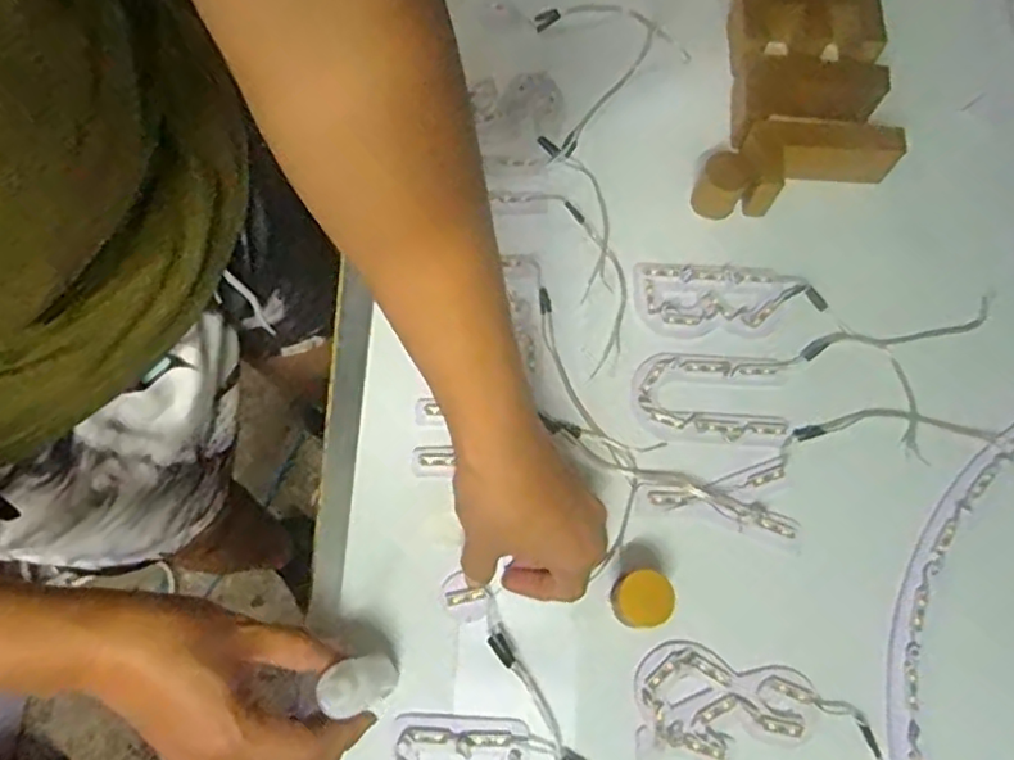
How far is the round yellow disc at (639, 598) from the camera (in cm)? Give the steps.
Edge pixels: (610, 598), (676, 598)
Actual span ≈ 4.1 cm
Span in the image = 676 - 610 = 66 px
Focal length ≈ 760 px
Distance from the camera = focal length · actual span / span in the image = 760 · 4.1 / 66 = 47.2 cm
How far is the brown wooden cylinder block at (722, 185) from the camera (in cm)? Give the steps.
Edge pixels: (738, 152), (704, 217)
Actual span ≈ 5.6 cm
Span in the image = √((738 - 704)² + (217 - 152)²) = 73 px
Distance from the camera = focal length · actual span / span in the image = 760 · 5.6 / 73 = 58.3 cm
